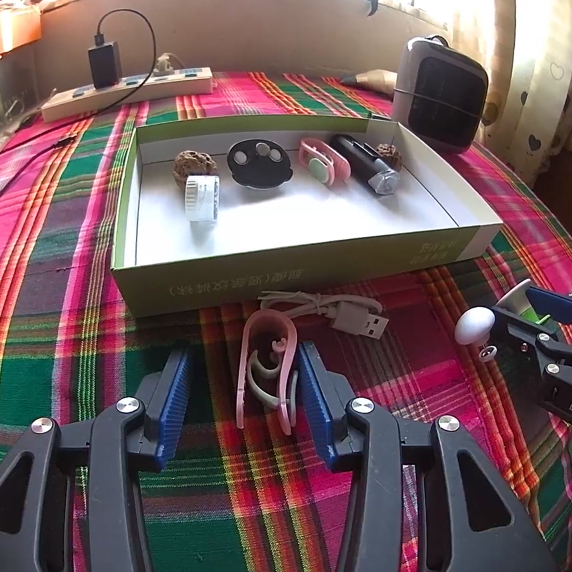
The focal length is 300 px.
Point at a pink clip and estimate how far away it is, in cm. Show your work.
Pixel: (269, 320)
Opposite edges: (238, 370), (289, 372)
Apparent span = √((289 − 238)² + (372 − 370)²) = 51 px
Physical span ≈ 2.0 cm
Depth = focal length × physical span / apparent span = 300 × 2.0 / 51 = 11.8 cm
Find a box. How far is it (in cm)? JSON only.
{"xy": [229, 268], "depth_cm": 12.1}
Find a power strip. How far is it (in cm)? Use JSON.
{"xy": [186, 80], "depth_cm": 33.7}
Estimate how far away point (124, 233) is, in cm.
13.6
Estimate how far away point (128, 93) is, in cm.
33.3
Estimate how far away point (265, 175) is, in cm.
19.8
